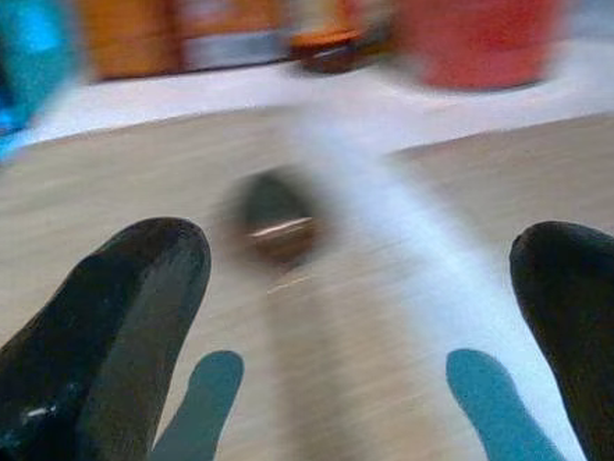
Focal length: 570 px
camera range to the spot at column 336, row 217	23 centimeters
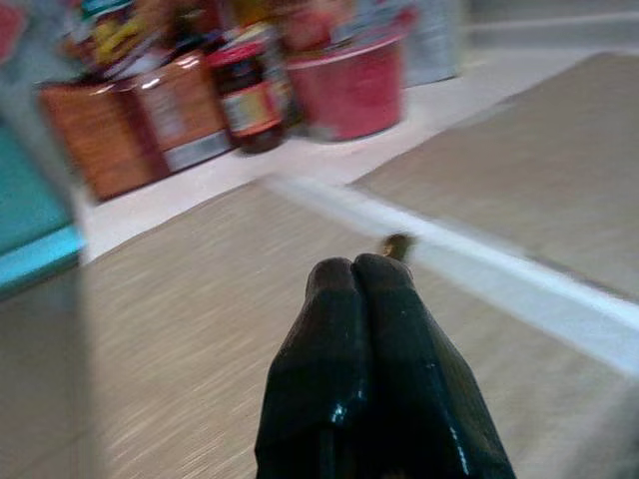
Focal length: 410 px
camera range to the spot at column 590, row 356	16 centimeters
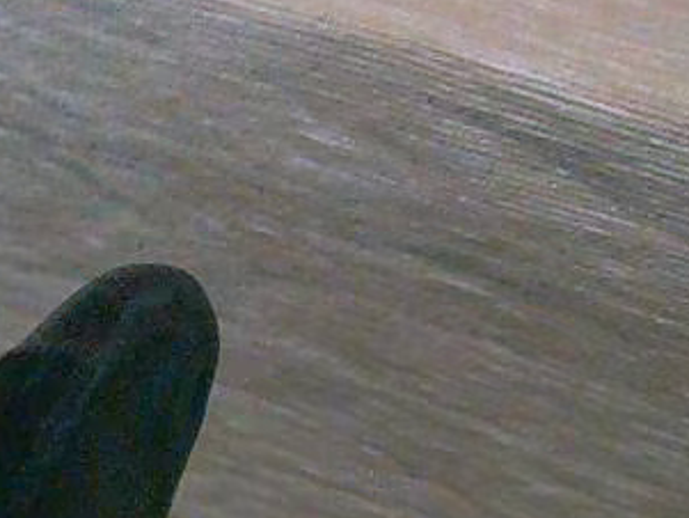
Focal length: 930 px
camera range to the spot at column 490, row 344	18 centimeters
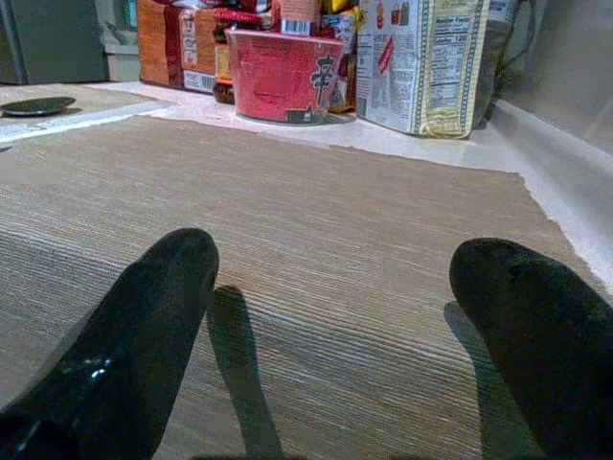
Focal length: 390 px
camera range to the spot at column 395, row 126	42 centimeters
